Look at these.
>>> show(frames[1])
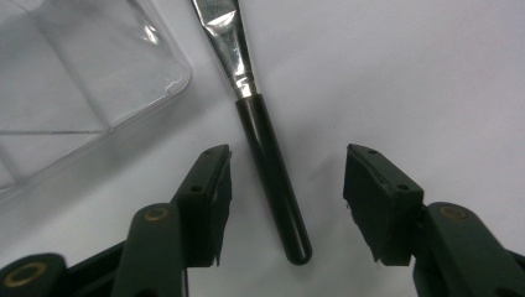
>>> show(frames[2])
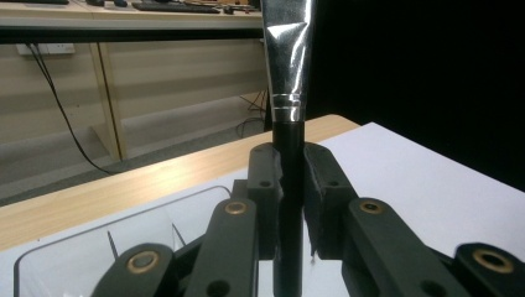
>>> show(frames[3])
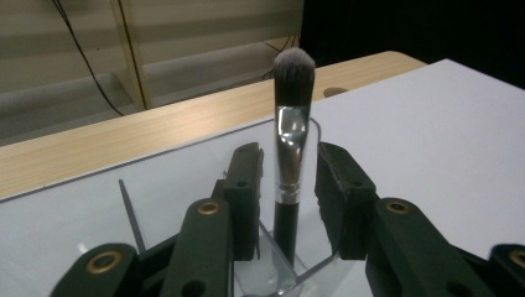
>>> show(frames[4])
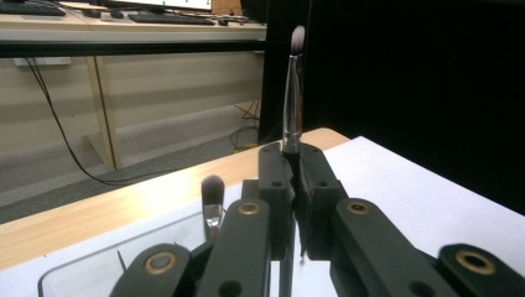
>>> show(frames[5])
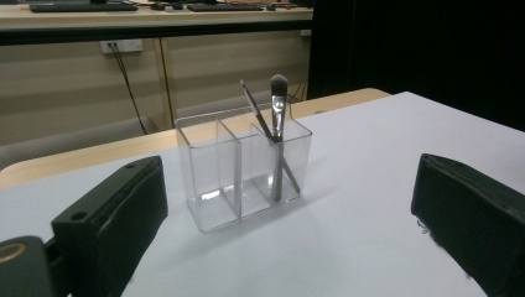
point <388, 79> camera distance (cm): 128.4
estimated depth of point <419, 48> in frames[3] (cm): 100.6
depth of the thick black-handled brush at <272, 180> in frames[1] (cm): 10.8
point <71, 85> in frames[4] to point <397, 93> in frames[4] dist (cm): 135.1
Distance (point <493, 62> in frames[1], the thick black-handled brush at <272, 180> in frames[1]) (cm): 11.5
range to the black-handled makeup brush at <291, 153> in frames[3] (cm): 9.4
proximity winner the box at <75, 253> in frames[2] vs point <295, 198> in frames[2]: point <295, 198> in frames[2]
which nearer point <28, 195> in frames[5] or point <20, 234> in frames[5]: point <20, 234> in frames[5]
